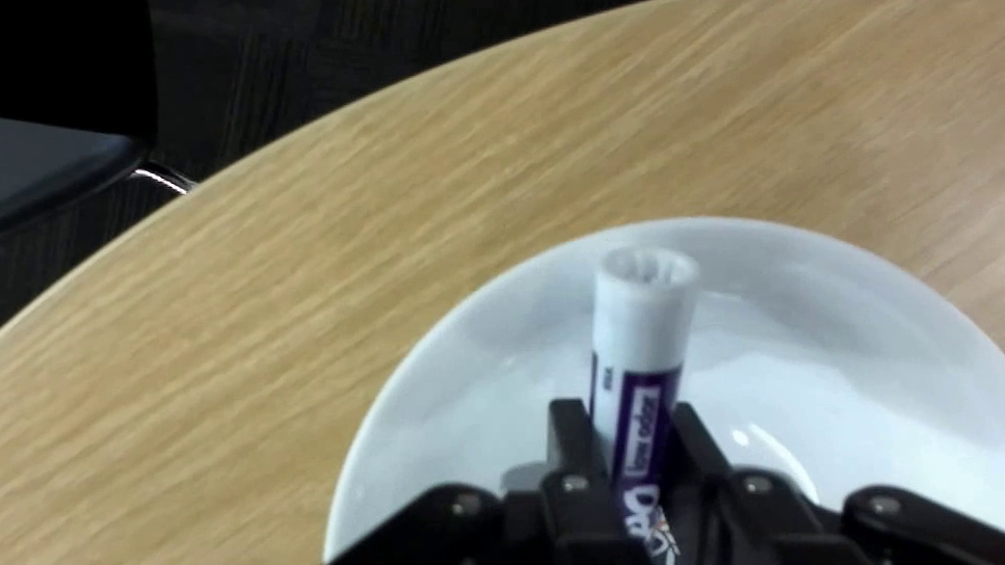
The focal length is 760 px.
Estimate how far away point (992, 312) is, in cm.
20.3
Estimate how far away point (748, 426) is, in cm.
20.0
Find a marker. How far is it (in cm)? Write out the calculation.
Position in the image: (643, 275)
Endpoints: (591, 387), (676, 399)
Apparent size = sqrt((676 - 591)^2 + (399 - 387)^2) = 86 px
Actual size: about 1.6 cm
Depth = focal length * actual size / apparent size = 760 * 1.6 / 86 = 14.1 cm
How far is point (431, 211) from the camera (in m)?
0.216
